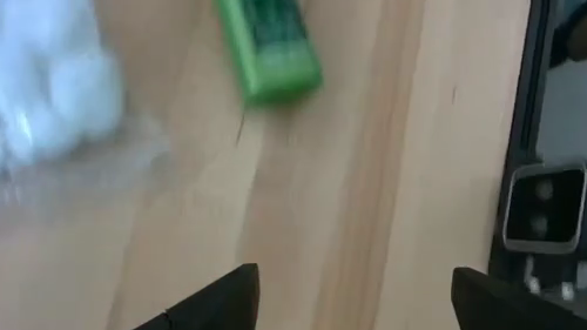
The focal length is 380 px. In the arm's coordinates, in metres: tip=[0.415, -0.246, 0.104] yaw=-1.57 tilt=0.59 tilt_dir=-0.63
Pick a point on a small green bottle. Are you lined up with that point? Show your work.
Small green bottle: pixel (278, 68)
Where the gripper would land: (283, 272)
Error right in the picture ≈ -0.011 m
Error up in the picture ≈ 0.088 m
Picture right, in the arm's axes = (cos(yaw), sin(yaw)) = (cos(-1.57), sin(-1.57)) = (0.001, -1.000)
Picture up, in the arm's axes = (-sin(yaw), cos(yaw)) = (1.000, 0.001)
Move = error right * picture right + error up * picture up = -0.011 * (0.001, -1.000) + 0.088 * (1.000, 0.001) = (0.088, 0.011) m
Target = tip + move = (0.415, -0.246) + (0.088, 0.011) = (0.503, -0.235) m
Distance to move = sqrt(0.088^2 + 0.011^2) = 0.089 m
Lined up (within 0.02 m)? 0.089 >= 0.02, so no
